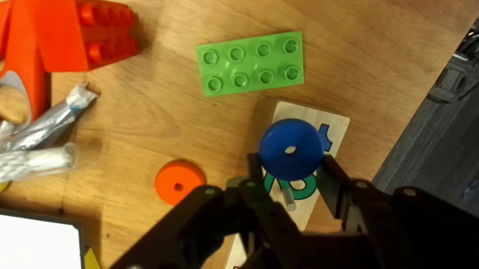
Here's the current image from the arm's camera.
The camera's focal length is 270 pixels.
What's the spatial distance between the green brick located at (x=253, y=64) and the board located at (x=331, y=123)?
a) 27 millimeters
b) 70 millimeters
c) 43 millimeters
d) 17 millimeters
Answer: b) 70 millimeters
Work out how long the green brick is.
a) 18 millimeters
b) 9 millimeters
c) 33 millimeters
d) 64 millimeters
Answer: d) 64 millimeters
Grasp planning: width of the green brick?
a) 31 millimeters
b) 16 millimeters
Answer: a) 31 millimeters
